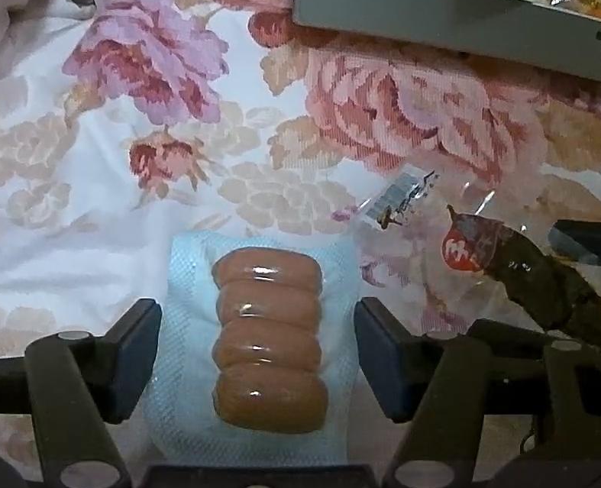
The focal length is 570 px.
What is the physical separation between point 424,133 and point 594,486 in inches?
10.85

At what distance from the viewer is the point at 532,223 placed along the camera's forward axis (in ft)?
0.913

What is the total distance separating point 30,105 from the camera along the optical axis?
310 millimetres

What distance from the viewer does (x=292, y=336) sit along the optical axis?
0.142 metres

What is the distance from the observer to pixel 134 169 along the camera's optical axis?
0.270m

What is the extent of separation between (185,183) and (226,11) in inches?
4.71

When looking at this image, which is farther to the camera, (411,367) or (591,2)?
(591,2)

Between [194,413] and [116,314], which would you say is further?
[116,314]

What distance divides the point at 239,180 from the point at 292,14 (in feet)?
0.312

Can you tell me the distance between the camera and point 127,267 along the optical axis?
0.216 meters

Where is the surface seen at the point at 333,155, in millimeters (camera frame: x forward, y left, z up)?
(302, -18, 47)

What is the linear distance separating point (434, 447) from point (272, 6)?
30.4 cm

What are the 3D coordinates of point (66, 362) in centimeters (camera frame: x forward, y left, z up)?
(8.9, 3.9, -2.1)

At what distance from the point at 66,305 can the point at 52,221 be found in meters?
0.060

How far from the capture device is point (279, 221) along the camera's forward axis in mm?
261

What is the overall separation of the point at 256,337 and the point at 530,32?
0.228 m

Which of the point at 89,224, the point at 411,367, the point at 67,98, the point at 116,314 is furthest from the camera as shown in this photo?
the point at 67,98

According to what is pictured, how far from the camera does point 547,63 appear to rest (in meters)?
0.280

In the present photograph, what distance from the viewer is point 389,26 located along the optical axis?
282 mm

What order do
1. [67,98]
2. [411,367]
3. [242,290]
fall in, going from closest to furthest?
[411,367] < [242,290] < [67,98]

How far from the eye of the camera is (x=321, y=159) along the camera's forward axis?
30.0 centimetres

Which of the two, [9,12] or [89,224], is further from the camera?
[9,12]

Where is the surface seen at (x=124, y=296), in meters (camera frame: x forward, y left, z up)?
(0.203, 0.064, -0.020)
